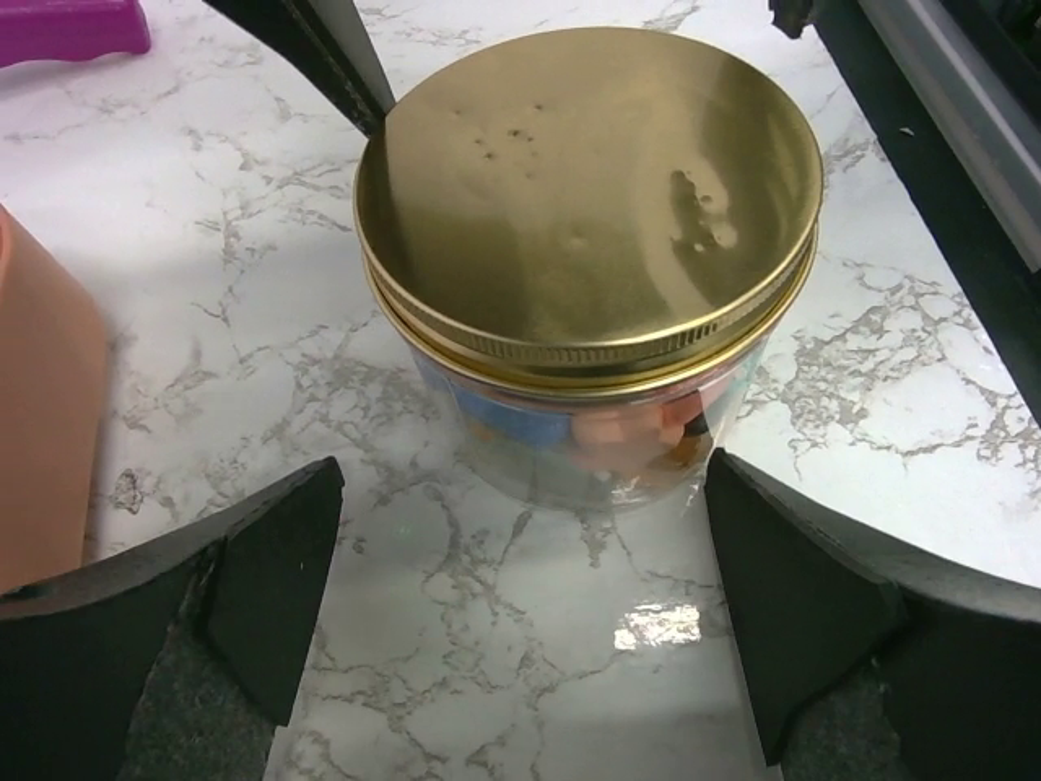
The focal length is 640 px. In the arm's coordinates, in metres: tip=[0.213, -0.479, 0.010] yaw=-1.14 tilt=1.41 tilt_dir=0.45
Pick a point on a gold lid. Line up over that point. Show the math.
Gold lid: pixel (588, 204)
Spot straight below the gripper: (522, 472)
Error right in the picture ≈ 0.018 m
Error up in the picture ≈ 0.022 m
Picture right, in the arm's axes = (cos(yaw), sin(yaw)) = (cos(-1.14), sin(-1.14)) = (0.418, -0.909)
Picture up, in the arm's axes = (-sin(yaw), cos(yaw)) = (0.909, 0.418)
Move = error right * picture right + error up * picture up = 0.018 * (0.418, -0.909) + 0.022 * (0.909, 0.418) = (0.028, -0.007) m
New position = tip + move = (0.213, -0.479) + (0.028, -0.007) = (0.241, -0.486) m
Distance to move = sqrt(0.028^2 + (-0.007)^2) = 0.029 m
Lined up already (within 0.02 m)? 0.029 >= 0.02, so no
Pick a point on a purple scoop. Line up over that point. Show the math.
Purple scoop: pixel (74, 31)
Spot straight below the gripper: (522, 472)
Error right in the picture ≈ -0.176 m
Error up in the picture ≈ 0.187 m
Picture right, in the arm's axes = (cos(yaw), sin(yaw)) = (cos(-1.14), sin(-1.14)) = (0.418, -0.909)
Picture up, in the arm's axes = (-sin(yaw), cos(yaw)) = (0.909, 0.418)
Move = error right * picture right + error up * picture up = -0.176 * (0.418, -0.909) + 0.187 * (0.909, 0.418) = (0.096, 0.238) m
New position = tip + move = (0.213, -0.479) + (0.096, 0.238) = (0.309, -0.241) m
Distance to move = sqrt(0.096^2 + 0.238^2) = 0.257 m
Lined up already (within 0.02 m)? 0.257 >= 0.02, so no
